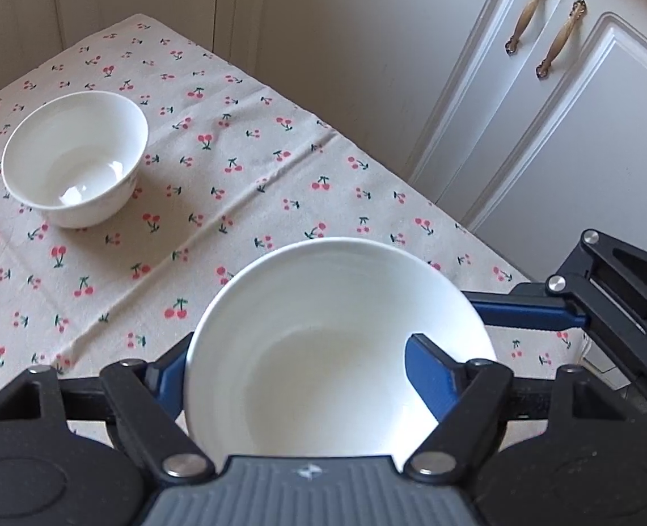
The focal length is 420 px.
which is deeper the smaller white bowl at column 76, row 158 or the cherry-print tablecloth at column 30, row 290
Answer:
smaller white bowl
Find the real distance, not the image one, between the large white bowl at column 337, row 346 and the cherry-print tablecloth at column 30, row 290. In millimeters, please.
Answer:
219
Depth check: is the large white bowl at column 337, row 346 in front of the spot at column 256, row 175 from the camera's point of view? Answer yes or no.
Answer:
Yes
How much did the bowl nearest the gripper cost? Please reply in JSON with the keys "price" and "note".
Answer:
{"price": null, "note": "The price can't be told from the photo."}
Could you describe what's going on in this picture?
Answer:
A black gripper with blue pads is positioned around a white bowl, above a table covered with a cherry-patterned cloth. A second, smaller white bowl sits farther back on the cloth. Pale cabinet doors with decorative handles are in the background.
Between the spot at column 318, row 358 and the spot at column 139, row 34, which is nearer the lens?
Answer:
spot at column 318, row 358
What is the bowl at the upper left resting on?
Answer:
It is resting on the patterned tablecloth.
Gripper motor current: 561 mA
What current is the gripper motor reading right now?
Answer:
561 mA
